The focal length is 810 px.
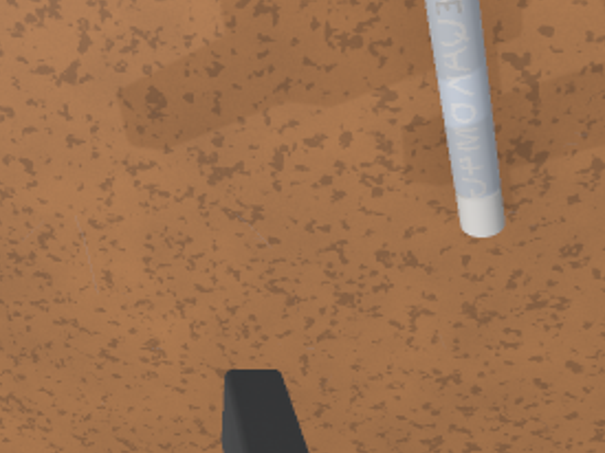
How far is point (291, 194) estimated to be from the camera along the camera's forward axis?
0.763ft

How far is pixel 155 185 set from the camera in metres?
0.232

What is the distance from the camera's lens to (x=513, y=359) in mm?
277

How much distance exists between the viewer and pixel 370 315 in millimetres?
266

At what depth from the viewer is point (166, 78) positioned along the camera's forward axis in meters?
0.206
